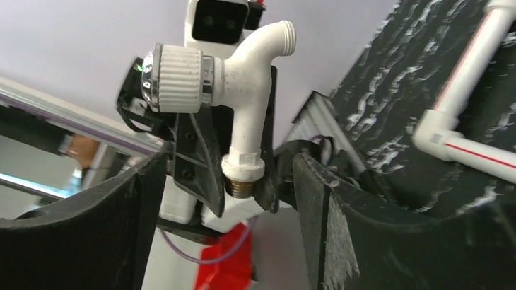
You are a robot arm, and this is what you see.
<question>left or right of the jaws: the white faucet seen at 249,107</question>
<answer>right</answer>
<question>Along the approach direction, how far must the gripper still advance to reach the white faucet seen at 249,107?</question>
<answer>roughly 38 mm</answer>
